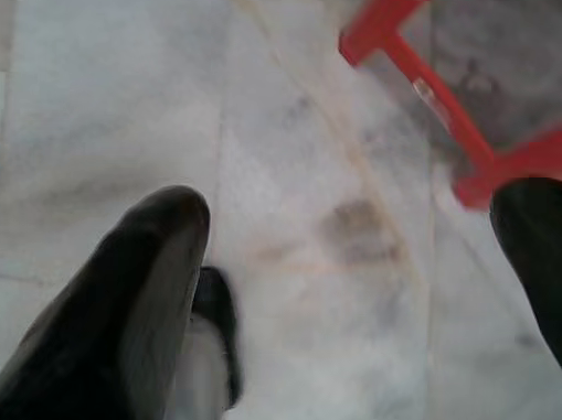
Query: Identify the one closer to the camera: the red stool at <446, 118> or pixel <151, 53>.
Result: the red stool at <446, 118>
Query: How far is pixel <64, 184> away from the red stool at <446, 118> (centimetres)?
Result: about 52.8 cm
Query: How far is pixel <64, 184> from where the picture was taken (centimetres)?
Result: about 63.7 cm
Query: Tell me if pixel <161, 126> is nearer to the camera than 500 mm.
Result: nope
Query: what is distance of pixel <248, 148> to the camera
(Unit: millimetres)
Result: about 656 mm
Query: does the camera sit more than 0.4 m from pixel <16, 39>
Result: yep
